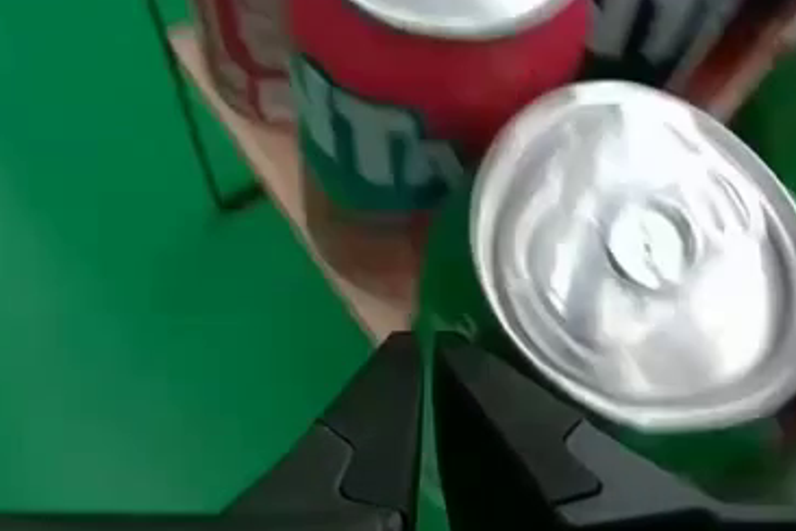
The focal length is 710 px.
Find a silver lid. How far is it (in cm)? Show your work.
Location: (649, 262)
Edge pixels: (509, 126), (784, 402)
Apparent size = √((784 - 509)² + (402 - 126)²) = 390 px
Physical size ≈ 5.8 cm
Distance from the camera = focal length · physical size / apparent size = 710 · 5.8 / 390 = 10.6 cm
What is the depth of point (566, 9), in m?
0.131
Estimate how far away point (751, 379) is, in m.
0.102
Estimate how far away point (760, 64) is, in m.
0.240
